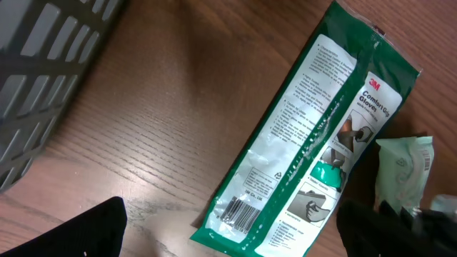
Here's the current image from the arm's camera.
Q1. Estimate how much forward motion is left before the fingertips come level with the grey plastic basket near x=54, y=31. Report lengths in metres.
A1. Looks like 0.054 metres.

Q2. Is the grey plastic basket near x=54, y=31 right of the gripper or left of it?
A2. Looks like left.

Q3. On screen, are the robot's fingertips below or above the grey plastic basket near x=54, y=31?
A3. In the 2D image, the robot's fingertips are below the grey plastic basket near x=54, y=31.

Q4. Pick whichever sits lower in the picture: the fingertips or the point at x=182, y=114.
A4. The fingertips are lower in the picture.

